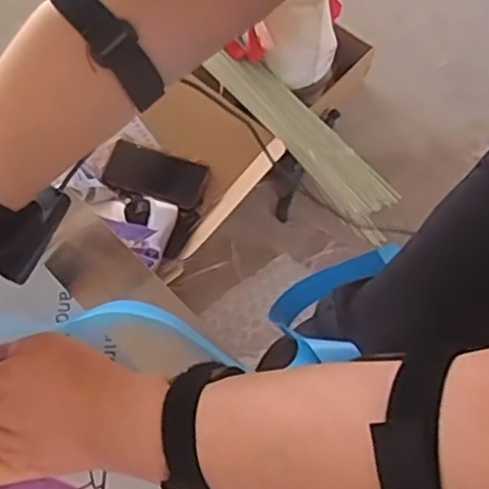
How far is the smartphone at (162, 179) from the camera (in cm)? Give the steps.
Opposite edges: (106, 162), (204, 193)
Actual size across the line of sight ≈ 16.0 cm
Size in pixels = sqrt((204 - 106)^2 + (193 - 162)^2) = 103 px
Focal length ≈ 660 px
Depth = focal length * actual size / size in pixels = 660 * 16.0 / 103 = 102.5 cm
